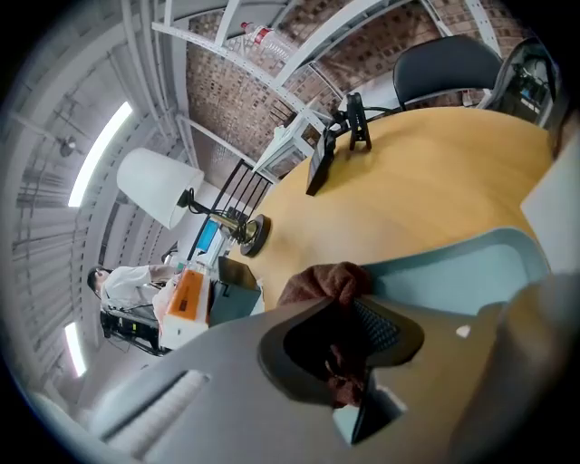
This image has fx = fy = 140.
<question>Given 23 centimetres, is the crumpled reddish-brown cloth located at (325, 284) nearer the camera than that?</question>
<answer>Yes</answer>
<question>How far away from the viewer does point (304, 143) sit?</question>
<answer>84.3 centimetres</answer>
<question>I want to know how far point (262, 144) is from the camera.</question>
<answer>200.1 centimetres</answer>
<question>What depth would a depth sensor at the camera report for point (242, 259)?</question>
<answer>40.5 centimetres</answer>
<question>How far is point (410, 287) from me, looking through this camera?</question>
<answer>8.8 centimetres</answer>
